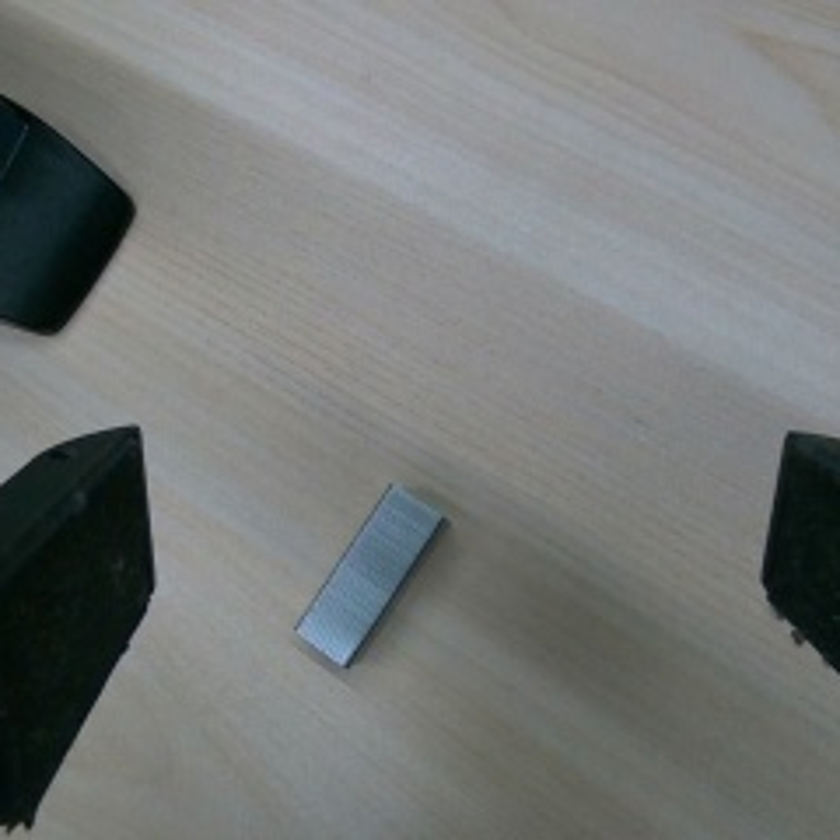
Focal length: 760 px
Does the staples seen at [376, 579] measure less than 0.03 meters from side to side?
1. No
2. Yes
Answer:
2
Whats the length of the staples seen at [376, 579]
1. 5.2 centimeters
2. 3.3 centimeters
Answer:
2
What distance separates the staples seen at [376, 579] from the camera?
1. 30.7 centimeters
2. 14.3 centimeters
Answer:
2
